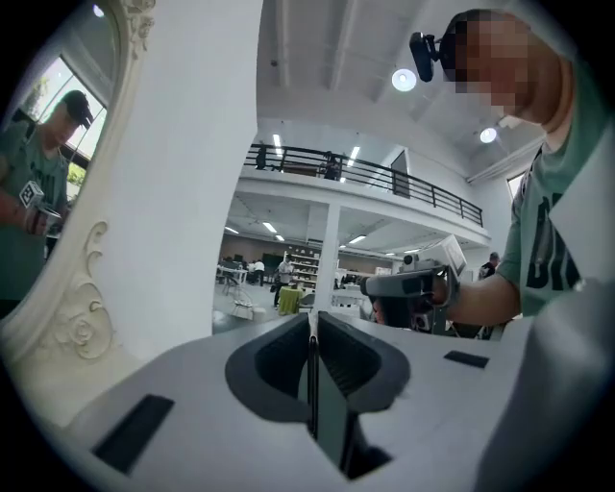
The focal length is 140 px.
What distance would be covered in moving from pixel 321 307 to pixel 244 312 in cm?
138.4

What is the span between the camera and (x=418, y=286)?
174mm

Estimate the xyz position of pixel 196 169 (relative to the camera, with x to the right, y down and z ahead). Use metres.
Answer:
(-0.424, -0.284, 0.433)

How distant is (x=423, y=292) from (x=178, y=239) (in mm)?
682

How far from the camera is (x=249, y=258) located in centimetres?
585.6

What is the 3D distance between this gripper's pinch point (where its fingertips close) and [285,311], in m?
3.748

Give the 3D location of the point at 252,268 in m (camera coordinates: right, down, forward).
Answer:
(-2.283, 0.978, 5.615)

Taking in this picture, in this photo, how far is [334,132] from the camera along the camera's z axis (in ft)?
13.013

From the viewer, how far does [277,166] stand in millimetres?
2880

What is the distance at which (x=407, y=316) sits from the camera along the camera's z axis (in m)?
0.203

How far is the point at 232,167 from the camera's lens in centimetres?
69.0

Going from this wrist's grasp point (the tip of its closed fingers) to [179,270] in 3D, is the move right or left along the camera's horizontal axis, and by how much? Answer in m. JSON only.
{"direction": "left", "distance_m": 0.489}

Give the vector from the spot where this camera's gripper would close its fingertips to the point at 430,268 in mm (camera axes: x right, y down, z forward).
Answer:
(189, -14, 82)

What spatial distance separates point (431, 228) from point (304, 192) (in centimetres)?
293.1

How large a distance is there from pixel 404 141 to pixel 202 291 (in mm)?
5304

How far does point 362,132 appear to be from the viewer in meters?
3.329

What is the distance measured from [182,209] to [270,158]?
3.349 metres

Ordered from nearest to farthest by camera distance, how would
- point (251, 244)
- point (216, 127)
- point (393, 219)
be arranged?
point (216, 127) → point (393, 219) → point (251, 244)

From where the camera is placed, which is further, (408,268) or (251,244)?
(251,244)

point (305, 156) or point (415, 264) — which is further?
point (305, 156)

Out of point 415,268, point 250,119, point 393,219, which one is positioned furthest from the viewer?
point 393,219

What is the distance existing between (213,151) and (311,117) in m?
4.283

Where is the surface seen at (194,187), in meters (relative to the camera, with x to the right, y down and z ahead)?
(-0.436, -0.217, 0.450)

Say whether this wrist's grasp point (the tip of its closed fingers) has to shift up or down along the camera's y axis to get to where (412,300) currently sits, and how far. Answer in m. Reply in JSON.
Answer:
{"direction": "down", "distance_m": 0.038}

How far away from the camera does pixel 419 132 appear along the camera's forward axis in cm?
304.4

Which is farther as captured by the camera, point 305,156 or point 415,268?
point 305,156

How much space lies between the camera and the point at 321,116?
3.296 m
